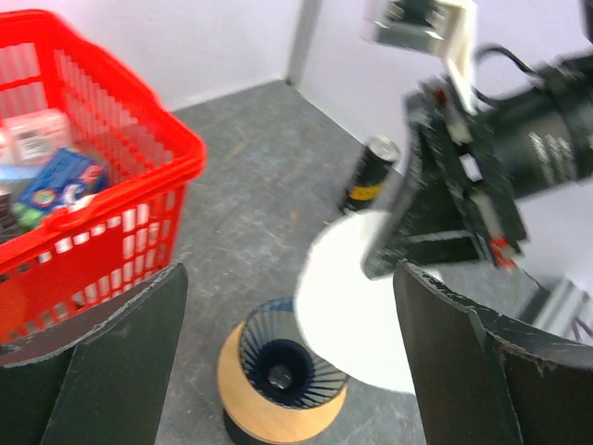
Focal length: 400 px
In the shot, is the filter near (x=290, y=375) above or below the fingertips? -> below
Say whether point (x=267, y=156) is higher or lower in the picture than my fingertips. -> higher
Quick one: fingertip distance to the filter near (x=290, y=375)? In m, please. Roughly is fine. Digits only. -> 0.27
